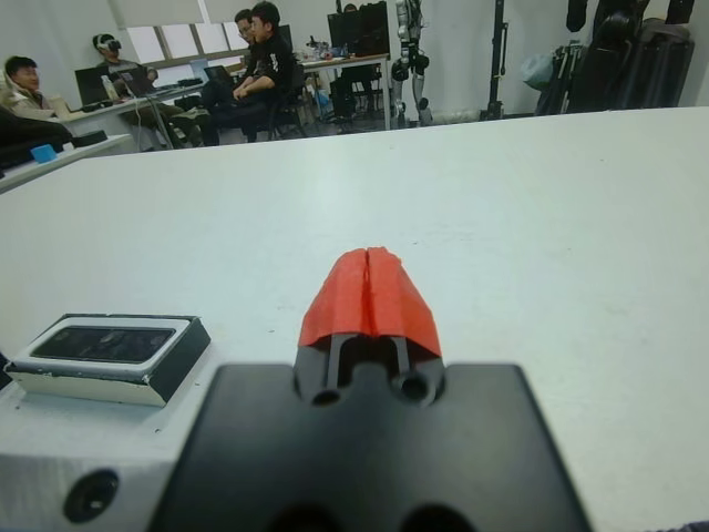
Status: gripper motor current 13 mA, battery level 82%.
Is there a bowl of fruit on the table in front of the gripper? No, there is no bowl of fruit on the table.
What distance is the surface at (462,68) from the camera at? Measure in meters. About 2.63 metres.
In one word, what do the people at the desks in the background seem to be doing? Working
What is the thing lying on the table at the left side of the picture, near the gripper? It's a small rectangular block with a white top, dark sides and a glossy black panel set into it.
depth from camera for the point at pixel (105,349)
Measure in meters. It's 0.18 metres away.
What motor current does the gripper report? 13 mA
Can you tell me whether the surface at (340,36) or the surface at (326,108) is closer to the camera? The surface at (340,36) is nearer.
